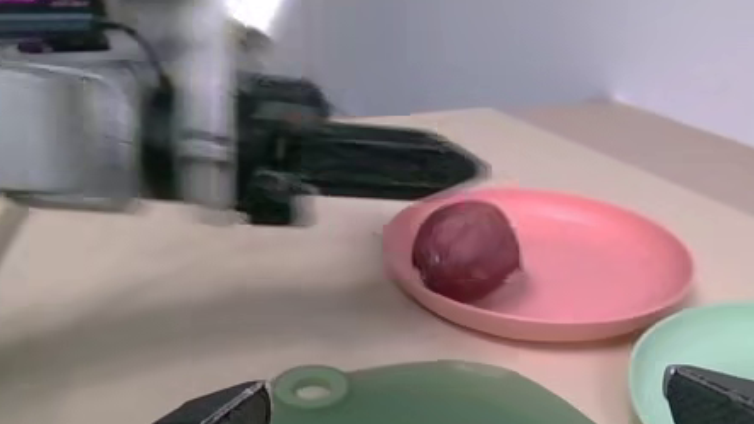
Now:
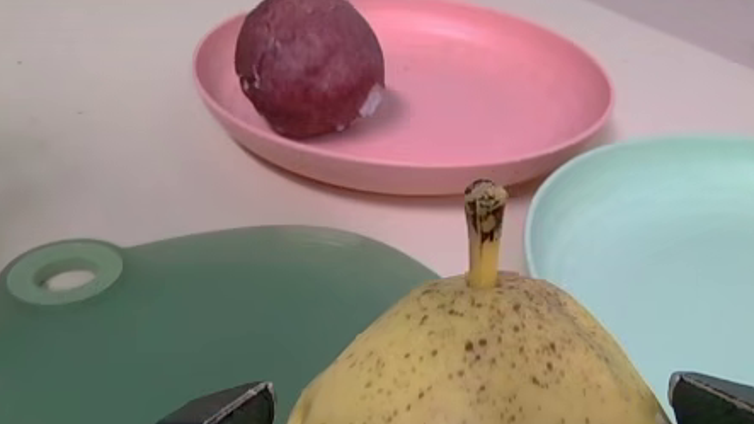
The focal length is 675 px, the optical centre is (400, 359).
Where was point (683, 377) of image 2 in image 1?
on the gripper
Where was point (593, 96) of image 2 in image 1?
[677, 267]
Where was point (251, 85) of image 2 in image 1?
[427, 262]
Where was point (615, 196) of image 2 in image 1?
[695, 346]
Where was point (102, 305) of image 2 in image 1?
[338, 409]
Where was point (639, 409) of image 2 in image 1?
moved
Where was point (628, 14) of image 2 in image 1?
[711, 195]
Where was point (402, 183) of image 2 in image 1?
[536, 333]
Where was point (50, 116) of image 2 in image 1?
[280, 278]
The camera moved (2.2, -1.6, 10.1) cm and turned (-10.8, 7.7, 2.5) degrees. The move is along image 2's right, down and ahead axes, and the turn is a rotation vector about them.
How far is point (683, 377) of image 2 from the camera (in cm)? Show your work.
Match in image 1: it moves with the camera, so can't triangulate
Estimated depth ≈ 9.6 cm
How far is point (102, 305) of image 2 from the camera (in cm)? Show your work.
Match in image 1: (338, 409)
Lens distortion: small
Without the rotation = (338, 409) rotated by (10.8, -7.7, -2.5) degrees = (244, 286)
Parallax in x = 244 − 102 = 142 px
Pixels from centre = 244 − 400 = -156 px
Depth = (focal length × move right − pixels from centre × move ahead) / parallax = (675 × 2.2 − (-156) × 10.1) / 142 = (1485 − (-1575.6)) / 142 = 3060.6 / 142 = 21.6 cm
